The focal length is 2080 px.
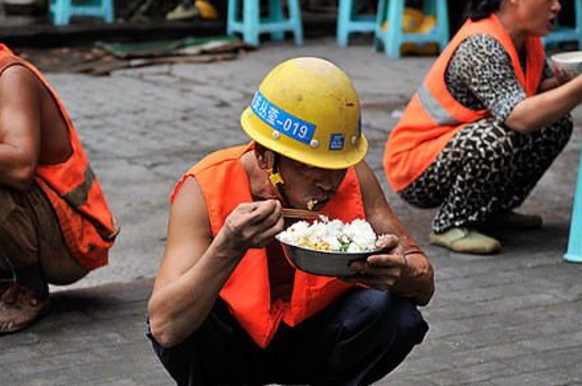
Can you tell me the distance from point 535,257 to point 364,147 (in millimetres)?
4019

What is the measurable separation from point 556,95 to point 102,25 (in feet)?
36.7

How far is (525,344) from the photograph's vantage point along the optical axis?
24.2ft

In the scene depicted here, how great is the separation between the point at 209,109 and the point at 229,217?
10142 millimetres

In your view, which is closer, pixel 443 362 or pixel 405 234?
pixel 405 234

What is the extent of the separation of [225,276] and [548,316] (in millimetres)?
3086

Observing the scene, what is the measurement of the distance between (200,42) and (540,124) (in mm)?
10468

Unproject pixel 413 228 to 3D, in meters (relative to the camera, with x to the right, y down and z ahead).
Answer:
(0.60, 0.17, 10.17)

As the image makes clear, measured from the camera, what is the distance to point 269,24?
19210 mm

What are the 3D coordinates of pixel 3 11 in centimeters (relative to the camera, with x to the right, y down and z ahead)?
(-277, -175, 1994)

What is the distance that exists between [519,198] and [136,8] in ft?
36.6

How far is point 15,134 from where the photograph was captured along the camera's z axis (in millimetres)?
7319

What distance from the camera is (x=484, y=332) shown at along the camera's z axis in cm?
759

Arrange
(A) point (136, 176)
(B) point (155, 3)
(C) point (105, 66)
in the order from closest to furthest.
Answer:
(A) point (136, 176) → (C) point (105, 66) → (B) point (155, 3)

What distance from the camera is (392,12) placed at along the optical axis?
59.4 ft

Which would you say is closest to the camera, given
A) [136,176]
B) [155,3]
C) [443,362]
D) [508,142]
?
[443,362]

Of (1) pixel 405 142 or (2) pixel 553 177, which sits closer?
(1) pixel 405 142

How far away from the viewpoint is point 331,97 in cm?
519

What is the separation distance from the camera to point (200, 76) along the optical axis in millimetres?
17046

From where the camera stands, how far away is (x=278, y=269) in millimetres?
5754

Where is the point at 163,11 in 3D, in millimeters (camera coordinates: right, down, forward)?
(-1301, -1854, 21171)

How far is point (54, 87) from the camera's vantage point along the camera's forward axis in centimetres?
1614

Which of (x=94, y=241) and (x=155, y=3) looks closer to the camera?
(x=94, y=241)
